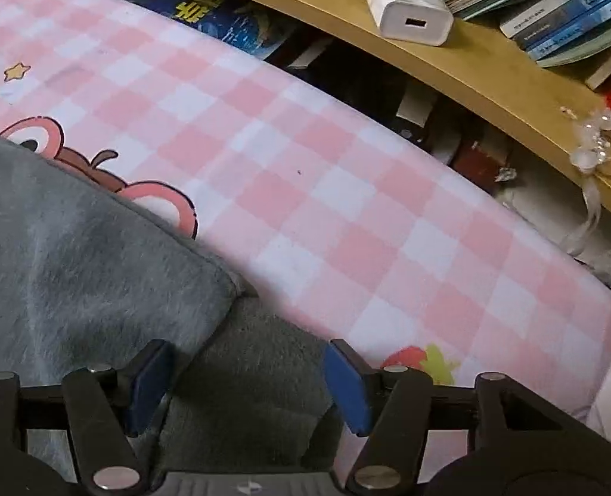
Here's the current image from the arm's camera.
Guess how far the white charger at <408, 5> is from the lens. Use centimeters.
~20.7 centimeters

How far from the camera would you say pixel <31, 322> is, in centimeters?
~14.3 centimeters

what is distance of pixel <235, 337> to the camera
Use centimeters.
~14.8 centimeters

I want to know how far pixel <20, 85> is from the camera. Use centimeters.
~22.0 centimeters

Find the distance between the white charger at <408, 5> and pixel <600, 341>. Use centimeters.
~20.2 centimeters

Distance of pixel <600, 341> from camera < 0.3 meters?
yes

